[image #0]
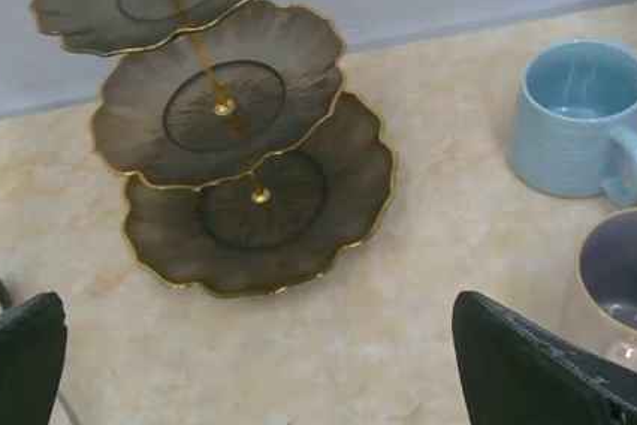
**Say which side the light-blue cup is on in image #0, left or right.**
Right

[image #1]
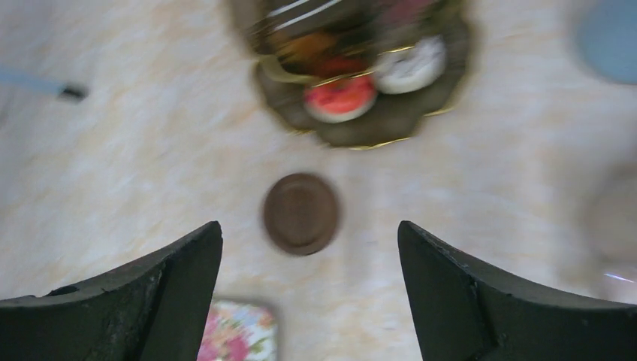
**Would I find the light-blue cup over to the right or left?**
Right

